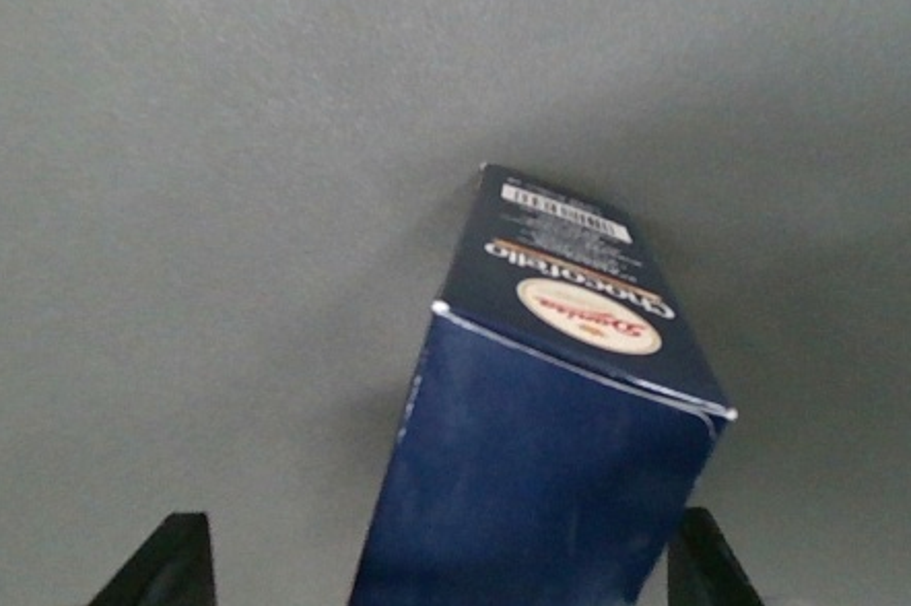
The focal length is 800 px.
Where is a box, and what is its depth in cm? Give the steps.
Location: (565, 411)
Opposite edges: (394, 449), (673, 529)
Apparent span = √((673 − 394)² + (529 − 449)²) = 290 px
Physical span ≈ 4.3 cm
Distance from the camera = focal length × physical span ÷ apparent span = 800 × 4.3 ÷ 290 = 11.9 cm
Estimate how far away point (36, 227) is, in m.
0.205
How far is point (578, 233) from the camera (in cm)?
17.3
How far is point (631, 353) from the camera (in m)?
0.120
